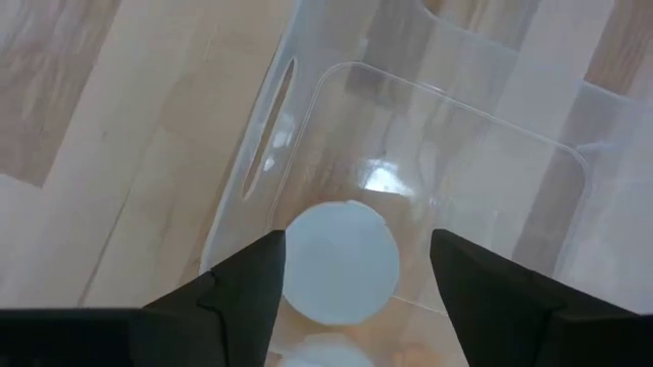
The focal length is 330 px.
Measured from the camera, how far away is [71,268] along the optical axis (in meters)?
0.179

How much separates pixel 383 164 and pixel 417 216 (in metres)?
0.037

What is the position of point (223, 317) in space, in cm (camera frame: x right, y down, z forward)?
(-1.9, 2.4, 6.0)

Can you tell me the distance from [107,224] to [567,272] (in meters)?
0.270

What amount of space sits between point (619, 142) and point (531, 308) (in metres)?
0.205

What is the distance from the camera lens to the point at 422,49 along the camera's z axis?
190mm

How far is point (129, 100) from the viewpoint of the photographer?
17.9cm

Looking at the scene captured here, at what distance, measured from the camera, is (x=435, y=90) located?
0.191 meters

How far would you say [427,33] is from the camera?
0.623ft

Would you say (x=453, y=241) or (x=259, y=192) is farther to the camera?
(x=259, y=192)

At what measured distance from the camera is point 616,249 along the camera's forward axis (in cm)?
20.2

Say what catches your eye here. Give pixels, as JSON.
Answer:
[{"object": "cap", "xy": [340, 254]}]

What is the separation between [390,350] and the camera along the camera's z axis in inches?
7.59

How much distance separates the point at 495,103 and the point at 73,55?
23.7 cm

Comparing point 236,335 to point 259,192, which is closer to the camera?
point 236,335

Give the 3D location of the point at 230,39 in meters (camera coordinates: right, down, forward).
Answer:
(-0.054, -0.081, 0.182)

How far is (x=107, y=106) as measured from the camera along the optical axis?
0.178 m

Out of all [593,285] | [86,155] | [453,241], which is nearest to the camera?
[453,241]
